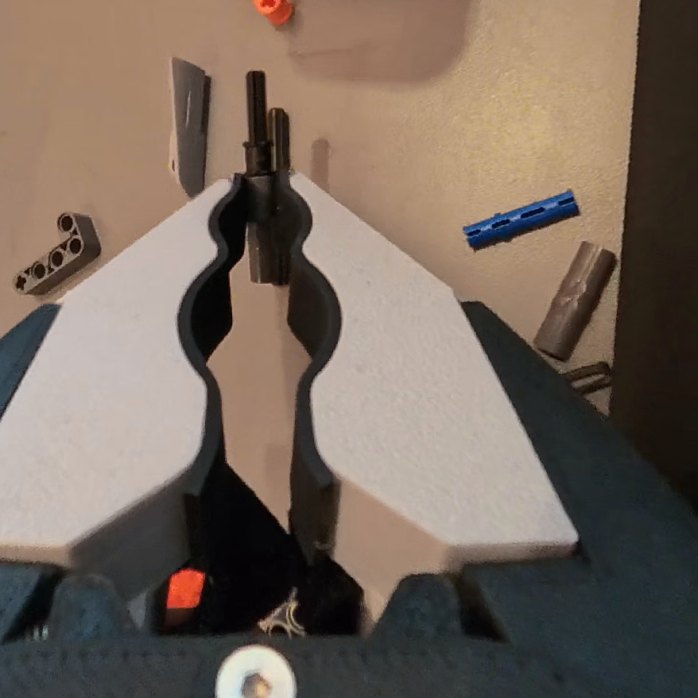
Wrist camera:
I want to know how far the surface at (273, 310) is from the camera.
=> 16.9 centimetres.
Is the short black pin seen at (257, 145) more than 20 centimetres from where the picture was taken? (Y/N)
=> N.
Distance from the blue pin seen at (522, 216) to the short black pin seen at (257, 145)?
=> 6.0 centimetres.
Which sits further from the lens, the surface at (682, 164) or the blue pin seen at (522, 216)?
=> The blue pin seen at (522, 216).
Please give distance of the surface at (5, 213) from the surface at (637, 562).
=> 20.5 centimetres.
What is the depth value of the surface at (381, 102)?
=> 15.6 centimetres.
